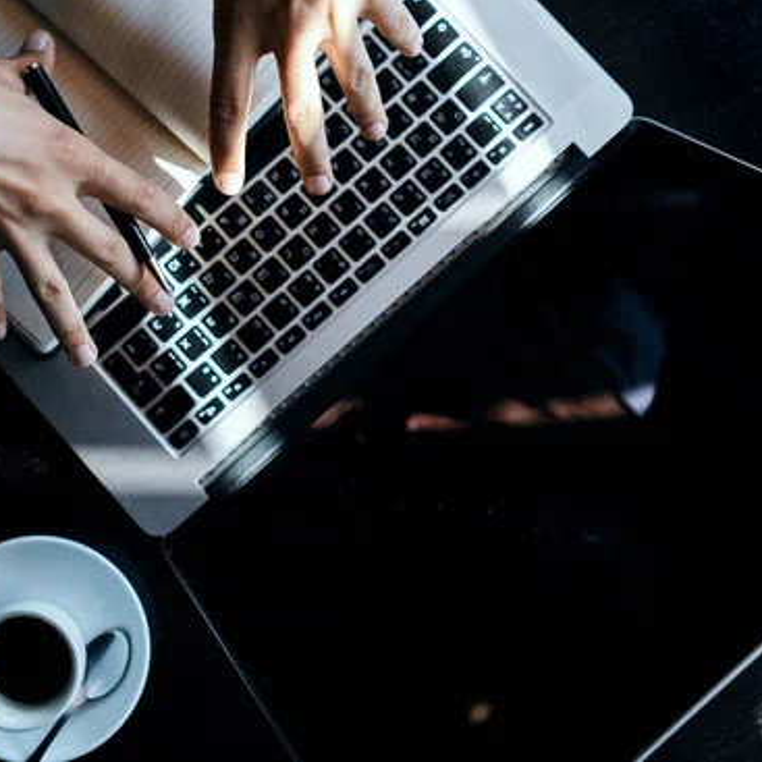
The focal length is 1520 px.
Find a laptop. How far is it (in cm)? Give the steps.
Position in the image: (333, 246)
Edges: (90, 464), (551, 21)
Size in pixels = √((551 − 90)² + (464 − 21)²) = 639 px
Physical size ≈ 35.6 cm
Distance = focal length × physical size ÷ size in pixels = 1520 × 35.6 ÷ 639 = 84.7 cm
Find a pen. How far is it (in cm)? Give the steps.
Position in the image: (67, 119)
Edges: (30, 67), (169, 291)
Size in pixels = √((169 − 30)² + (291 − 67)²) = 264 px
Physical size ≈ 13.8 cm
Distance = focal length × physical size ÷ size in pixels = 1520 × 13.8 ÷ 264 = 79.5 cm
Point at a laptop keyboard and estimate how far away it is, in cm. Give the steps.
Position in the image: (306, 233)
Edges: (127, 399), (493, 63)
Size in pixels = √((493 − 127)² + (399 − 63)²) = 497 px
Physical size ≈ 27.6 cm
Distance = focal length × physical size ÷ size in pixels = 1520 × 27.6 ÷ 497 = 84.4 cm
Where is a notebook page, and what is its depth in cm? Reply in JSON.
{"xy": [1, 28], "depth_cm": 82.9}
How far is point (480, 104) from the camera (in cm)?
84.6
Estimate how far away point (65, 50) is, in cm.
82.7
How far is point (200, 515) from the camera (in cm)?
84.3
